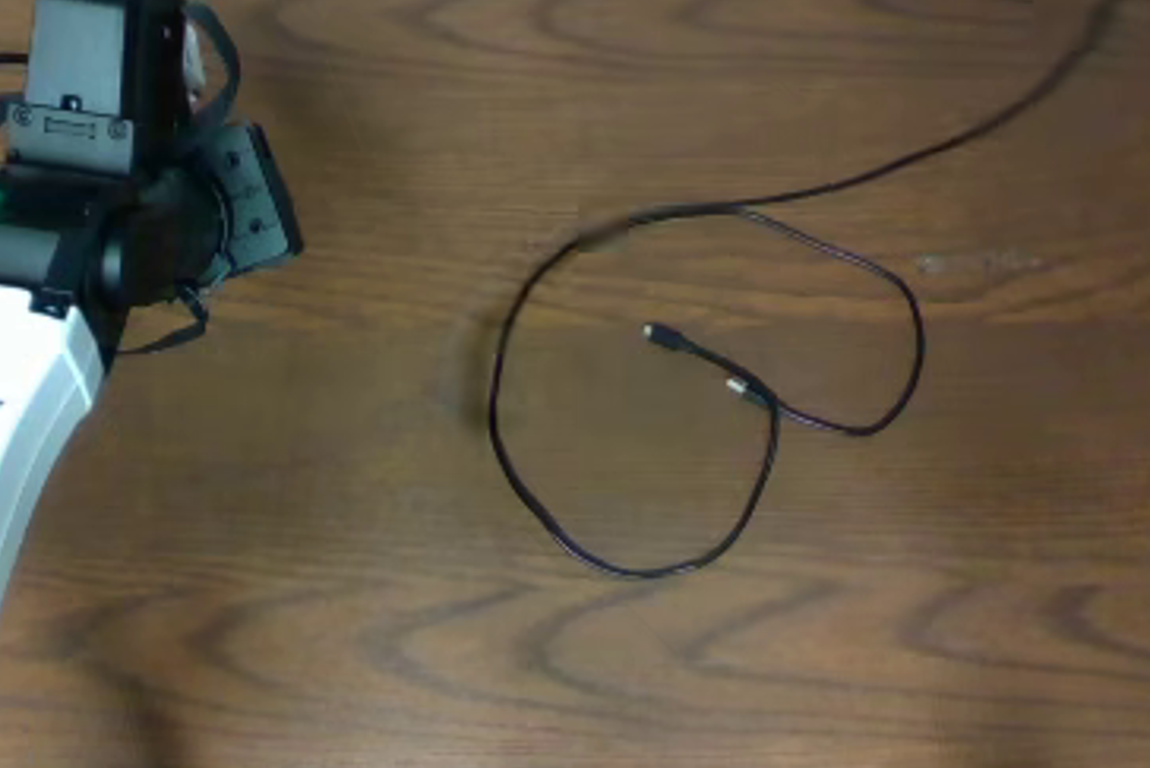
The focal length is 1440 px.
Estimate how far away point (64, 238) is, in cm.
50.2
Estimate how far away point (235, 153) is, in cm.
67.3
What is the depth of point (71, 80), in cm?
55.4
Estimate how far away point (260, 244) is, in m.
0.678
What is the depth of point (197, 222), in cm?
63.7
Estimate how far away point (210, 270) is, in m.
0.685
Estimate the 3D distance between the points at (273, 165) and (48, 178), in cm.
19.3
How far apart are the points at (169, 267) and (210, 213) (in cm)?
4.3
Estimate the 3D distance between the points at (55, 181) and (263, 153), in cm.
17.2
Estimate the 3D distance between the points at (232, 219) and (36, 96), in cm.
13.9
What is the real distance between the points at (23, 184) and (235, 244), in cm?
17.5
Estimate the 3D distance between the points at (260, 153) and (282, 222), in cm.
3.3
